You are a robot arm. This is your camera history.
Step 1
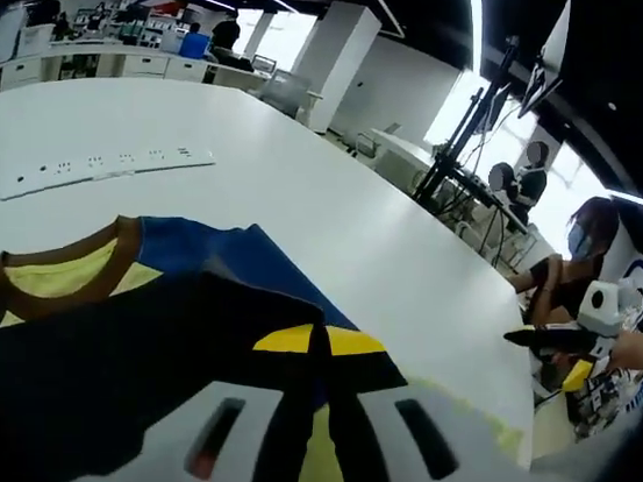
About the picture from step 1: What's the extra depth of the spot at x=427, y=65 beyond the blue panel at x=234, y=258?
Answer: 3.30 meters
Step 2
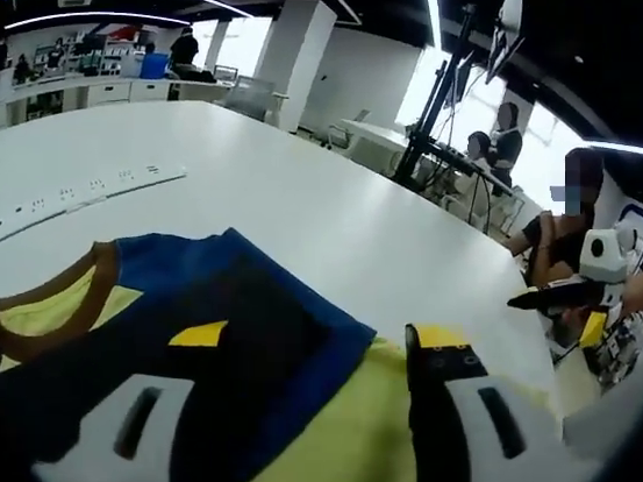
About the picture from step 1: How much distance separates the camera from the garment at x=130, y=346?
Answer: 0.10 meters
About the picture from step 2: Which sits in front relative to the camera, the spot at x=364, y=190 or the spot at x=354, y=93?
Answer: the spot at x=364, y=190
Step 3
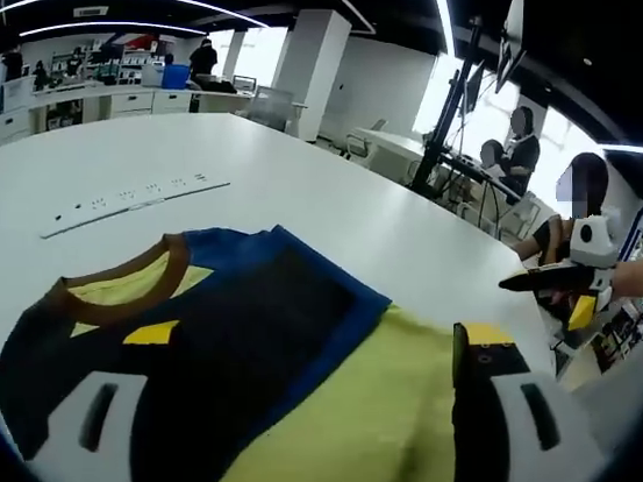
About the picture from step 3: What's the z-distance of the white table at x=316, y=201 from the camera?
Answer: 0.39 meters
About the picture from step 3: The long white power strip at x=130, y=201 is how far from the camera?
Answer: 0.24 meters
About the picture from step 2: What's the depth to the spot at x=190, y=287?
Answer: 0.15 meters
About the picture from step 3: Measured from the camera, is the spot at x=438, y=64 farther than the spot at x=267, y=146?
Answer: yep
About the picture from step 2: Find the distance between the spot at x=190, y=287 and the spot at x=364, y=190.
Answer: 0.37 meters
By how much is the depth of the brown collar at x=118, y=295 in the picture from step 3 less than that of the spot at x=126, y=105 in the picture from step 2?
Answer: 0.35 meters
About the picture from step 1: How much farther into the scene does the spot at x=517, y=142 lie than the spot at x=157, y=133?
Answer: 2.86 meters
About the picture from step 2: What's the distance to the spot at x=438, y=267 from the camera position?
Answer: 0.31 meters
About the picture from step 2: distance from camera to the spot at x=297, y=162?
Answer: 0.46 meters
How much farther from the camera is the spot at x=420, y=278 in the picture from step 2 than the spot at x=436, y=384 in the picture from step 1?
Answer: 0.09 meters
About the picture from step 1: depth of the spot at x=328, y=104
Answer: 3.79 meters
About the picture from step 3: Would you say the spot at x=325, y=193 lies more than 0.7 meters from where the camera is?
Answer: nope
